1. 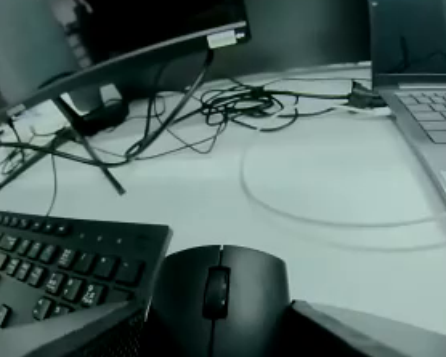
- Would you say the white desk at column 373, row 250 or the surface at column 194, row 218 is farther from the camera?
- the surface at column 194, row 218
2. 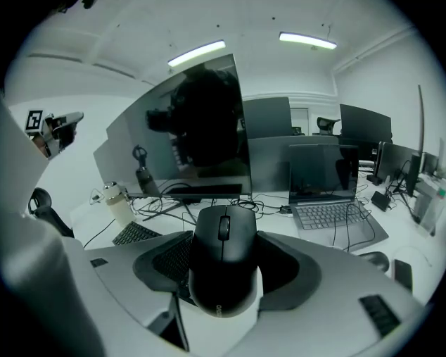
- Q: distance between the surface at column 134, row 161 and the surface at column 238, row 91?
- 45.4 centimetres
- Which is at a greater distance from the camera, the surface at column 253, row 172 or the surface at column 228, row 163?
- the surface at column 253, row 172
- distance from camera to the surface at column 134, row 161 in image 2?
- 36.9 centimetres
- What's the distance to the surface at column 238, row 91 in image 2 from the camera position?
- 20.1 centimetres
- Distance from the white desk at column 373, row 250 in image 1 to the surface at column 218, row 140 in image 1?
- 19.5 centimetres
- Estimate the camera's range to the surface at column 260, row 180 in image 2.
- 49.4 centimetres
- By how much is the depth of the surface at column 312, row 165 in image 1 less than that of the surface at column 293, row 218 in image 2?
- 10.3 centimetres
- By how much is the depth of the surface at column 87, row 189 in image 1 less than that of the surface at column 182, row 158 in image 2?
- 4.0 centimetres
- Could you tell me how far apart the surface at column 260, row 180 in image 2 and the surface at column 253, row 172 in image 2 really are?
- 5.5 centimetres
